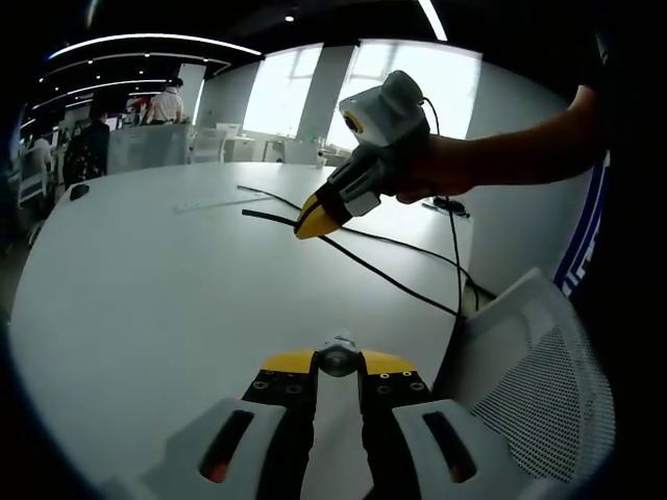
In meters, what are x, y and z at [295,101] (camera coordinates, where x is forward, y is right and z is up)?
(3.294, -0.757, 2.745)

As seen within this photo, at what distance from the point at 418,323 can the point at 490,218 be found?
2.295 meters

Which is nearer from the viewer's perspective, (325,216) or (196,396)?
(196,396)

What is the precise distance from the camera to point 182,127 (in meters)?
0.758

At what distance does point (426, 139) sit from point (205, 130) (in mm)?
3302

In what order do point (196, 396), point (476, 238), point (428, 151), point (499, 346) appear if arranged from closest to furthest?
point (196, 396) → point (428, 151) → point (499, 346) → point (476, 238)

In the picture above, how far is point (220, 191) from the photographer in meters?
0.599

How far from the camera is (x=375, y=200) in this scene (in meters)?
0.213

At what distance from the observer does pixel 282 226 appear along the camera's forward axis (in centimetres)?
48.3

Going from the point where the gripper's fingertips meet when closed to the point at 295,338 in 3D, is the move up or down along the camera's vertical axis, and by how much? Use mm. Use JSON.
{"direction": "down", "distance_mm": 39}

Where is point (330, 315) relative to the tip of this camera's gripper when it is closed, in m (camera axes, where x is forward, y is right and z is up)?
(0.169, -0.012, -0.025)

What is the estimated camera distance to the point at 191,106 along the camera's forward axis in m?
4.246

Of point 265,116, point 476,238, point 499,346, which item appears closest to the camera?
point 499,346

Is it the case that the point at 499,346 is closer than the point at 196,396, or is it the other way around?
the point at 196,396

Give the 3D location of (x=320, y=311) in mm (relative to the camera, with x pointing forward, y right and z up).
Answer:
(284, -22, -79)

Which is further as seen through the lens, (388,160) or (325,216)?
(325,216)

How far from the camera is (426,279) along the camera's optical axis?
0.437 m

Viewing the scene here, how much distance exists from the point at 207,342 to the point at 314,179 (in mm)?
981

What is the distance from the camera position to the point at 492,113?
1579 mm

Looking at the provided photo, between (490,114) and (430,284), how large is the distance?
245.0 cm

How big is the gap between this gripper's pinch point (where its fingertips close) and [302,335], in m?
0.138

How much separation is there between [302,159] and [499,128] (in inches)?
82.11

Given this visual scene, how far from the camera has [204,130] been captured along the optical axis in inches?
91.82

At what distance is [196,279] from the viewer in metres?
0.262

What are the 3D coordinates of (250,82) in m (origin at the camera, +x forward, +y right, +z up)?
(3.803, -2.055, 4.033)

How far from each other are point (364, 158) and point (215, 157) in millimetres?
3309

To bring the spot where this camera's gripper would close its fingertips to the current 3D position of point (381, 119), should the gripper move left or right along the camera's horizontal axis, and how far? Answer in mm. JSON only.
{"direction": "right", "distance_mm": 36}
